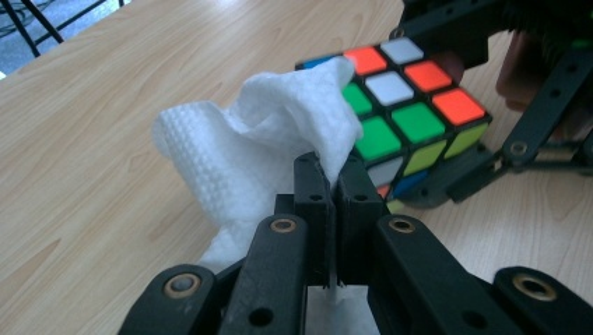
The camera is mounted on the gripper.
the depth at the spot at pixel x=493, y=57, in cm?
29.1

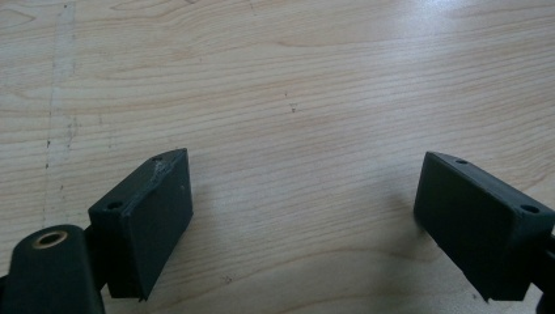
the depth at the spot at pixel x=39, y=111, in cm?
12.0

